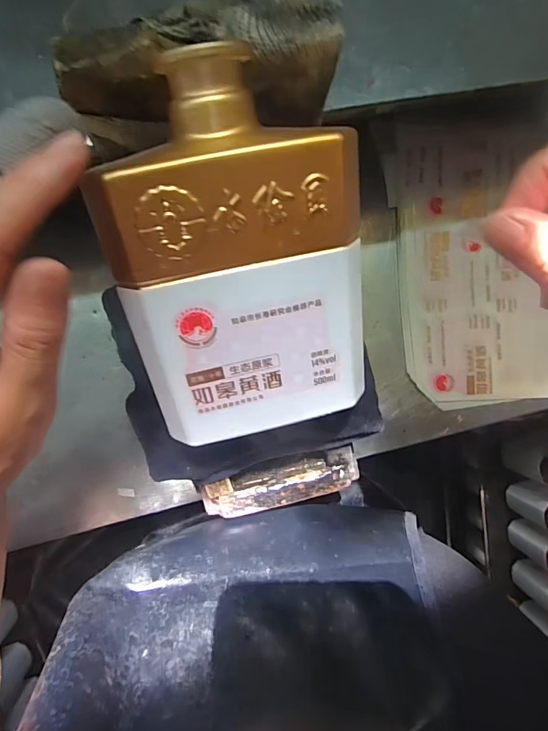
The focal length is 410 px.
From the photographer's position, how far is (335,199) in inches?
6.59

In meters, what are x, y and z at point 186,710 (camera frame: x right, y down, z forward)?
(-0.038, 0.152, 0.179)

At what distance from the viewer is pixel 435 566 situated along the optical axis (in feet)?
0.785

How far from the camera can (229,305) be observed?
18.2 cm

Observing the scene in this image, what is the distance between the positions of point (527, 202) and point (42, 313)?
6.60 inches

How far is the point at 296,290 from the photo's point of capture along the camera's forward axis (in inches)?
7.25

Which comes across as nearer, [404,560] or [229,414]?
[229,414]

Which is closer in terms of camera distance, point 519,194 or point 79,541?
point 519,194

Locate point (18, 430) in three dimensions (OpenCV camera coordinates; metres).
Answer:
(-0.097, 0.025, 0.155)

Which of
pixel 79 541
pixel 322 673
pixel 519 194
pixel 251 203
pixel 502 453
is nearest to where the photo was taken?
pixel 519 194

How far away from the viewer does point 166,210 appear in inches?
6.20

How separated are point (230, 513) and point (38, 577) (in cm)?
25.1

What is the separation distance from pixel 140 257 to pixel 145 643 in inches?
7.39

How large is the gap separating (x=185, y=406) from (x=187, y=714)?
0.443 feet

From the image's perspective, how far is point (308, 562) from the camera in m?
0.240

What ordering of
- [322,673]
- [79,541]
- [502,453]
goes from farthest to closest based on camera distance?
[502,453] → [79,541] → [322,673]

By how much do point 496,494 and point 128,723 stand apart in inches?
28.37

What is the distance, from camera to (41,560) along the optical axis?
0.394 metres

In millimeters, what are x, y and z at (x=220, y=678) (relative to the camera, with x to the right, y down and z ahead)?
(-25, 146, 190)

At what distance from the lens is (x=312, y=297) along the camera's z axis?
18.7 cm

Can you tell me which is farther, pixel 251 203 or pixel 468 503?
pixel 468 503

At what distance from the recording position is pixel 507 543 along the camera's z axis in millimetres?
708

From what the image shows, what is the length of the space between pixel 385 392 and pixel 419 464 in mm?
526
